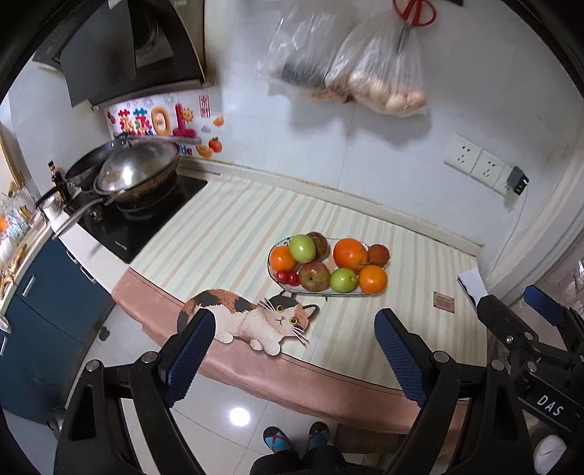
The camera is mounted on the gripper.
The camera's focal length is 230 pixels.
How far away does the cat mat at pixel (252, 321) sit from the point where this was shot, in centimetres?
43.7
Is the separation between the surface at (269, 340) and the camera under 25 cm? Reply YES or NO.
NO
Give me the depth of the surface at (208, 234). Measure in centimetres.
58.1
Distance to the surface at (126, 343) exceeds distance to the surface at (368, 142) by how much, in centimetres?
48.3
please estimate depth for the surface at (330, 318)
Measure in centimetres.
45.2
